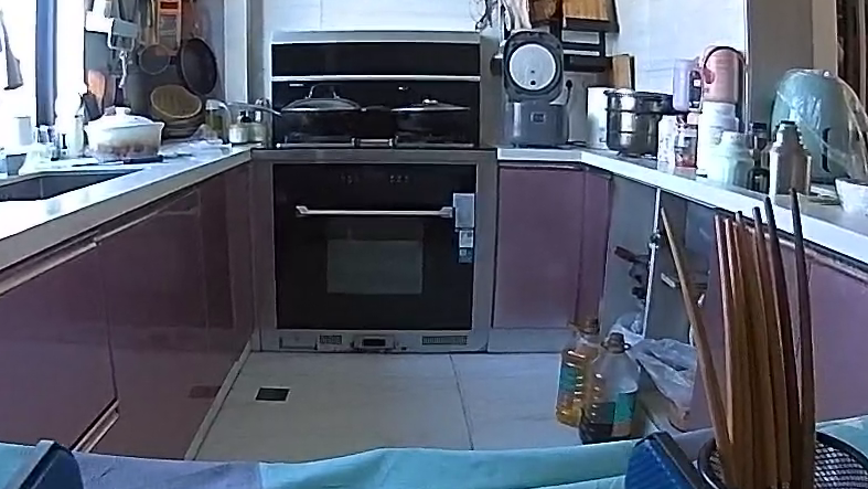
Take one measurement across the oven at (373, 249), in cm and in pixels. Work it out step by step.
Physical size ≈ 84.0 cm
Endpoints: (258, 249), (491, 249)
Size in the image = 491 − 258 = 233 px
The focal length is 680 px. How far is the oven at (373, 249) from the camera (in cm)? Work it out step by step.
Distance = focal length × physical size / size in the image = 680 × 84.0 / 233 = 245.2 cm
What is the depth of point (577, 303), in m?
2.45
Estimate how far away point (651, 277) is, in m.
1.79
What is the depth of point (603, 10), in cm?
260.8
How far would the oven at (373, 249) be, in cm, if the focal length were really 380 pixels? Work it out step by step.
Distance = focal length × physical size / size in the image = 380 × 84.0 / 233 = 137.0 cm
